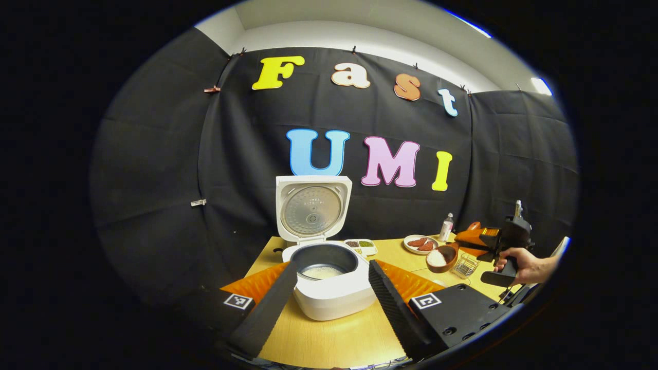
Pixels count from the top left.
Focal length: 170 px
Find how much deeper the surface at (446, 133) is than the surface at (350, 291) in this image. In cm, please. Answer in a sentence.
The distance from the camera to the surface at (446, 133) exceeds that to the surface at (350, 291) by 58.5 cm.
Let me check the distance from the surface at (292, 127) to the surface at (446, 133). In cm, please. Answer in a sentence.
Between the surface at (292, 127) and the surface at (446, 133), the distance is 100.4 cm.
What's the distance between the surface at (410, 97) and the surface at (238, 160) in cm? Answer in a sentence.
The surface at (410, 97) and the surface at (238, 160) are 111.6 cm apart.
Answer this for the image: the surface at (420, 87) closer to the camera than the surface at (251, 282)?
no
